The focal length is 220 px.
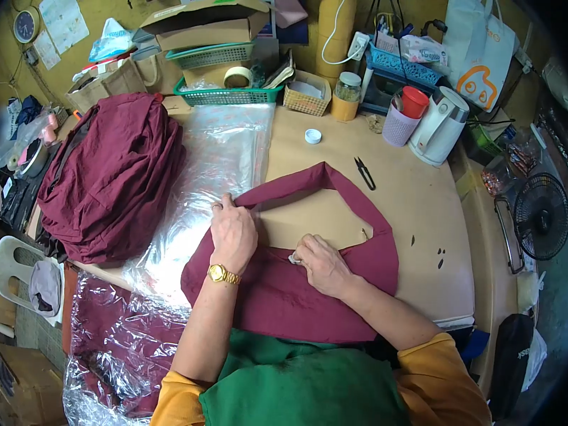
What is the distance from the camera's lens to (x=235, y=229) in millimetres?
322

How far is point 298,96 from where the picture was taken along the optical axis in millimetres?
533

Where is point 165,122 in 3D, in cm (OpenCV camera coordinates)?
(-26.5, -20.9, 41.1)

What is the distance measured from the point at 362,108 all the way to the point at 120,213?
70.2 cm

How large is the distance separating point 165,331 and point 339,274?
1.320ft

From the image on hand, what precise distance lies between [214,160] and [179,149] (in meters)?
0.095

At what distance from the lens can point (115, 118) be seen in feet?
1.222

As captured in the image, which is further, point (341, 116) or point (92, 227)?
point (341, 116)

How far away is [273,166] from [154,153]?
0.886 feet

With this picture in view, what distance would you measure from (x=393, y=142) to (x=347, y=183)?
26.5cm

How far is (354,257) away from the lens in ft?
1.291

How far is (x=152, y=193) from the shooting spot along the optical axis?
365 mm

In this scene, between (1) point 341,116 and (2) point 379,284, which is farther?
(1) point 341,116

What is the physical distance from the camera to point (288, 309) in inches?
13.20

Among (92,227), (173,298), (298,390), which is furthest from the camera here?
(173,298)

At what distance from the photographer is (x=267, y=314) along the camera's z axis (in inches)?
12.97

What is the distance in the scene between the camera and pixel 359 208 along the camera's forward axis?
0.410 metres

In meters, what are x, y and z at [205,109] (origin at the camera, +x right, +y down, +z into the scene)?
(-0.236, -0.321, 0.587)

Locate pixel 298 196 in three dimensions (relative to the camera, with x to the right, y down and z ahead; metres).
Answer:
(0.030, -0.036, 0.464)

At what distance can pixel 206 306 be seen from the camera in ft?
0.876

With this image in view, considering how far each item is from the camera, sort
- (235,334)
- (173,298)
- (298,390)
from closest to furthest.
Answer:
1. (298,390)
2. (173,298)
3. (235,334)

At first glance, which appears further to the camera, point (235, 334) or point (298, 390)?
point (235, 334)

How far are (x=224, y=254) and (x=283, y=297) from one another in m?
0.130
